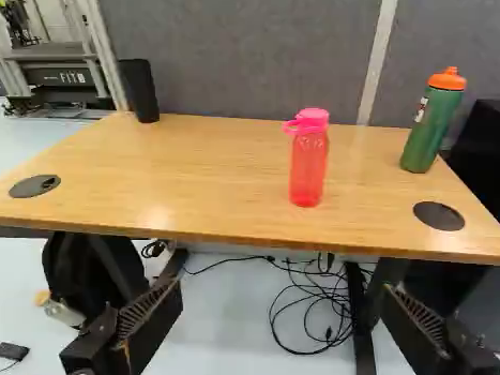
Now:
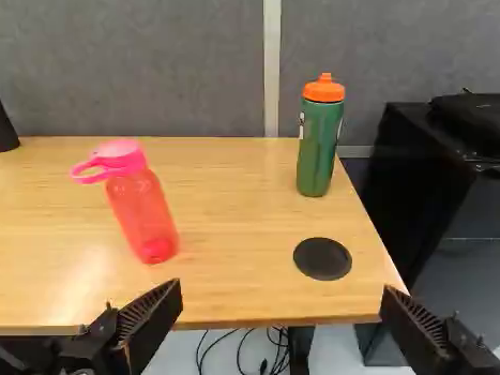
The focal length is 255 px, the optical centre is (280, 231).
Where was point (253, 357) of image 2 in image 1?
[318, 324]
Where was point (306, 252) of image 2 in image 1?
[423, 210]
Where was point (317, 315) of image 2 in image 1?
[446, 252]
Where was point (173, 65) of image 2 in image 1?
[291, 59]
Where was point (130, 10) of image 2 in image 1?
[267, 10]
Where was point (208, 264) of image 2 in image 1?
[347, 211]
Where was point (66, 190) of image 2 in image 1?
[214, 153]
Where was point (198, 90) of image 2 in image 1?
[307, 81]
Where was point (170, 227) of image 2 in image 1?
[323, 179]
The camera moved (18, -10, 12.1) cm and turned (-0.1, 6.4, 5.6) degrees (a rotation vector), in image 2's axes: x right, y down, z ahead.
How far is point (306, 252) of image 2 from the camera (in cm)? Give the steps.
In image 1: (423, 210)
Lens distortion: small
With the camera's turn undone = (423, 210) rotated by (0.1, -6.4, -5.6) degrees = (385, 199)
Parallax in x = 385 - 306 = 79 px
Pixels from centre = 385 - 280 = 105 px
Depth = (focal length · move right - pixels from centre · move ahead) / parallax = (255 · 18 - 105 · 12.1) / 79 = (4590 - 1270.5) / 79 = 3319.5 / 79 = 42.0 cm
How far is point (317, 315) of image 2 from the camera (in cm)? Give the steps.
In image 1: (446, 252)
Lens distortion: small
With the camera's turn undone = (446, 252) rotated by (0.1, -6.4, -5.6) degrees = (409, 236)
Parallax in x = 409 - 317 = 92 px
Pixels from centre = 409 - 280 = 129 px
Depth = (focal length · move right - pixels from centre · move ahead) / parallax = (255 · 18 - 129 · 12.1) / 92 = (4590 - 1560.9) / 92 = 3029.1 / 92 = 32.9 cm
